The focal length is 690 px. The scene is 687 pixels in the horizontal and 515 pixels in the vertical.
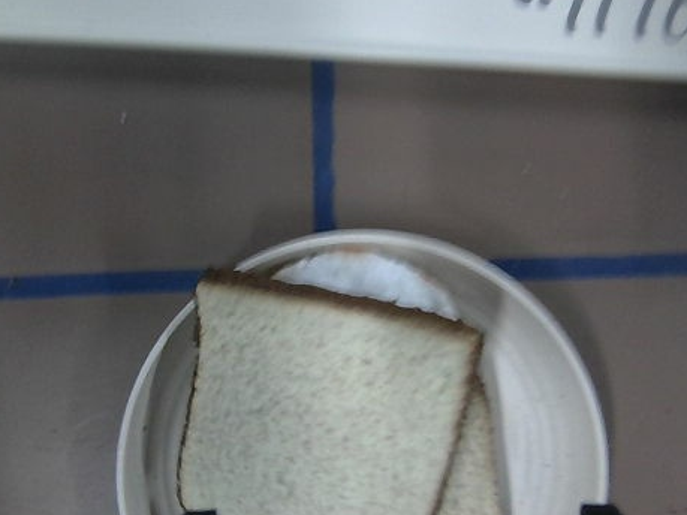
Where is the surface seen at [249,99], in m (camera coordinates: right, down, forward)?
(-0.041, -0.068, 0.301)

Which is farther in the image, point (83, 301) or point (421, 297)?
point (83, 301)

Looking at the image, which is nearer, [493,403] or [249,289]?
[249,289]

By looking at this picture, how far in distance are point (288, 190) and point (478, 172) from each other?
0.270 ft

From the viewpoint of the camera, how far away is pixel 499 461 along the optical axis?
29.8 cm

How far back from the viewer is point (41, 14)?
0.300m

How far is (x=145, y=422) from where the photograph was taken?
0.285 m

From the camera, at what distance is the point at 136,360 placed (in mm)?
307

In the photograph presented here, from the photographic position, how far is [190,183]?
303 millimetres

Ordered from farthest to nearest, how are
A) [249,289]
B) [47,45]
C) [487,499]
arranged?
[47,45] → [487,499] → [249,289]

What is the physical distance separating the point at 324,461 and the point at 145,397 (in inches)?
3.09

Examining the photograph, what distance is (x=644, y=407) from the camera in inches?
11.78

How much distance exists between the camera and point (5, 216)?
12.06 inches

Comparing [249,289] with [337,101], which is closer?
[249,289]

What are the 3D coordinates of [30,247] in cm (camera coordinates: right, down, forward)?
(-13.8, -0.4, 30.6)

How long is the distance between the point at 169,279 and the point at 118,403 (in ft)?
0.198

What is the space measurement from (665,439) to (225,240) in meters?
0.211

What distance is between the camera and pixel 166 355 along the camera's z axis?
0.282 m

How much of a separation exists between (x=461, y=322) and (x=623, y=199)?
0.339 ft

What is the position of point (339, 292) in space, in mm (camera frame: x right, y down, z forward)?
(-2, 14, 276)

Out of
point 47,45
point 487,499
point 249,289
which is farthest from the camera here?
point 47,45

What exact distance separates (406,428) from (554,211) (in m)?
0.116

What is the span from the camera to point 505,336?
0.958 ft
